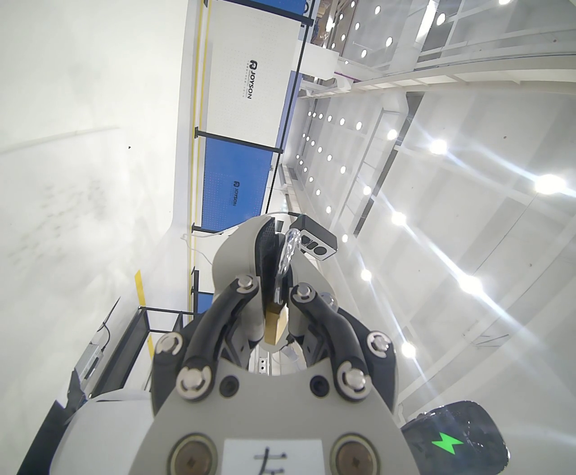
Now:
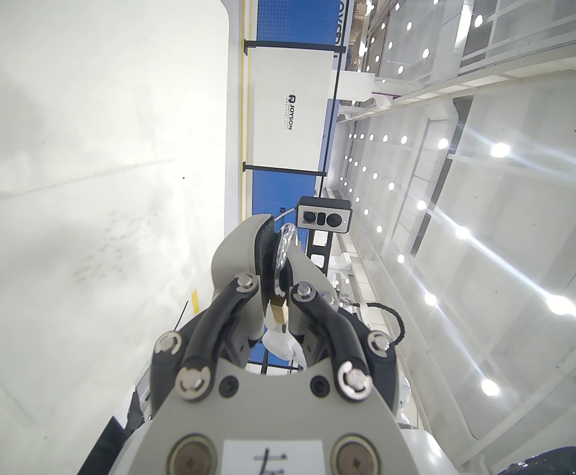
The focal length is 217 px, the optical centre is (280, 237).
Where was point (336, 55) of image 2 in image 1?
[303, 25]
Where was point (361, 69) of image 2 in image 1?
[326, 45]
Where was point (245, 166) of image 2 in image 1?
[197, 132]
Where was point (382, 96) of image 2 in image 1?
[343, 78]
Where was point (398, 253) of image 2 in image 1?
[342, 233]
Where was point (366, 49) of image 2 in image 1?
[333, 25]
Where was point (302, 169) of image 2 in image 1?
[259, 143]
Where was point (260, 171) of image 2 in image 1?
[214, 139]
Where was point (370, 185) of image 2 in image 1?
[323, 167]
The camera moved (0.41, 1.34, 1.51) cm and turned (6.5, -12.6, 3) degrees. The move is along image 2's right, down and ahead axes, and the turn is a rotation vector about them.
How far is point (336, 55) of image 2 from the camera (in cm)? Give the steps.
Same point in image 1: (303, 25)
Lens distortion: too large to triangulate
Depth by eye ≈ 230.2 cm
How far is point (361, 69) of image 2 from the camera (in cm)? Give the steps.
Same point in image 1: (326, 45)
Lens distortion: too large to triangulate
Depth by eye ≈ 935.9 cm
